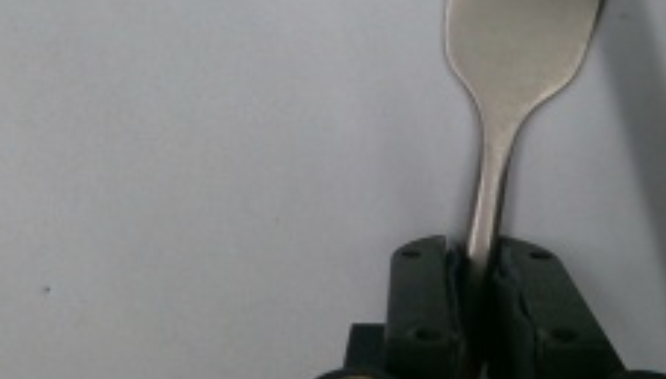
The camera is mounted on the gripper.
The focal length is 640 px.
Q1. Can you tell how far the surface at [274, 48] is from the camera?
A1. 106 millimetres

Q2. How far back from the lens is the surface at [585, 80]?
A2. 100 millimetres

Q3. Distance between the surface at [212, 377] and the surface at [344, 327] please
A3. 25 millimetres

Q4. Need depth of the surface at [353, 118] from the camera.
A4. 105 millimetres

